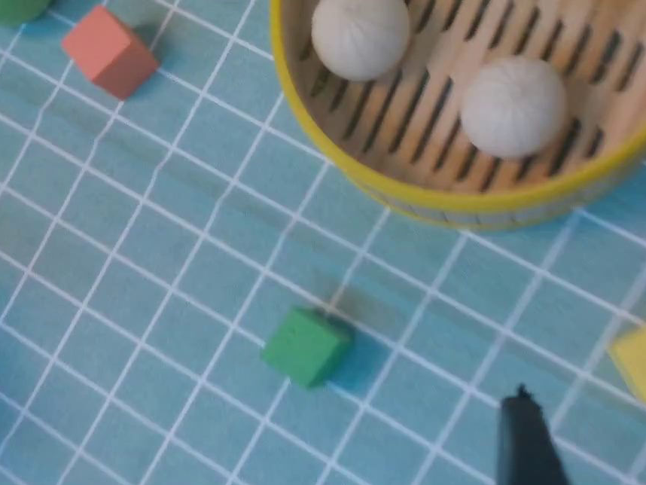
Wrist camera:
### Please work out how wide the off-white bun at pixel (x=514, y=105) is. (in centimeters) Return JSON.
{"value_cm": 5.1}

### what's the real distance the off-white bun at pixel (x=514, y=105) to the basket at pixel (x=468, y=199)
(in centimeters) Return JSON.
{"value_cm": 4.9}

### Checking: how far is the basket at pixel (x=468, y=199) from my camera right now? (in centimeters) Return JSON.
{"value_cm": 32.7}

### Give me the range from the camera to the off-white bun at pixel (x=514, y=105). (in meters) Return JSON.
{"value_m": 0.324}

